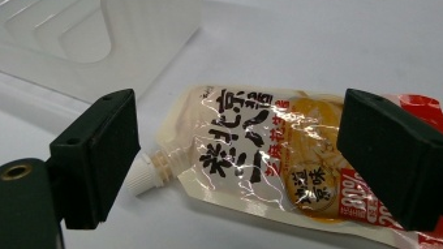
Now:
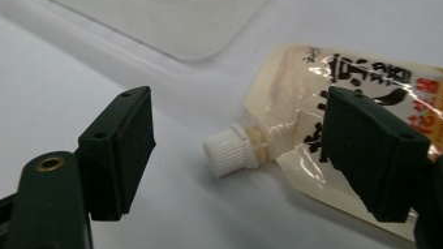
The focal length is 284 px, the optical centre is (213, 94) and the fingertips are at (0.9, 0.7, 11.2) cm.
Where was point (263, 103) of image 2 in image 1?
[169, 135]
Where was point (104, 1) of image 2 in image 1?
[40, 69]
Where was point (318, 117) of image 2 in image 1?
[209, 140]
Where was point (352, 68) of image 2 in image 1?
[234, 99]
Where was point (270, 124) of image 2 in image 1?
[171, 150]
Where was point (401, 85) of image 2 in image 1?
[266, 107]
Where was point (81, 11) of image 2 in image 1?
[23, 77]
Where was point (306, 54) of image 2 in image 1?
[202, 92]
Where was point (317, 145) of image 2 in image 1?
[209, 161]
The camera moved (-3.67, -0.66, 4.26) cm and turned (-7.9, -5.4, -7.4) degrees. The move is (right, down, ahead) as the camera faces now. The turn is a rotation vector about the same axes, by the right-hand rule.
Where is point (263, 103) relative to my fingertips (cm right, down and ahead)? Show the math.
Match in image 1: (169, 135)
Lens distortion: small
Corrected for the turn = (169, 135) rotated by (7.9, 5.4, 7.4) degrees = (194, 91)
Shift in x = 194 − 263 = -69 px
Pixels from centre = 194 − 213 = -19 px
Depth = (focal length × move right − pixels from centre × move ahead) / shift = (284 × (-3.67) − (-19) × 4.26) / (-69) = (-1042.28 − (-80.94)) / (-69) = -961.34 / (-69) = 13.9 cm
Right of the camera = (x − centre x) × depth / focal length = (263 − 213) × 13.9 / 284 = 2.4 cm
Down from the camera = (y − centre y) × depth / focal length = (103 − 94) × 13.9 / 284 = 0.4 cm
Offset = (right, down, depth) − fingertips = (2.4, 0.4, 13.9) − (0.9, 0.7, 11.2) = (1.5, -0.3, 2.7) cm
Between the fingers? no
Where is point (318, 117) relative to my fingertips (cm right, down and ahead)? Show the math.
Match in image 1: (209, 140)
Lens distortion: small
Corrected for the turn = (209, 140) rotated by (7.9, 5.4, 7.4) degrees = (232, 101)
Shift in x = 232 − 318 = -86 px
Pixels from centre = 232 − 213 = 19 px
Depth = (focal length × move right − pixels from centre × move ahead) / shift = (284 × (-3.67) − 19 × 4.26) / (-86) = (-1042.28 − 80.94) / (-86) = -1123.22 / (-86) = 13.1 cm
Right of the camera = (x − centre x) × depth / focal length = (318 − 213) × 13.1 / 284 = 4.8 cm
Down from the camera = (y − centre y) × depth / focal length = (117 − 94) × 13.1 / 284 = 1.1 cm
Offset = (right, down, depth) − fingertips = (4.8, 1.1, 13.1) − (0.9, 0.7, 11.2) = (3.9, 0.4, 1.9) cm
Between the fingers? no
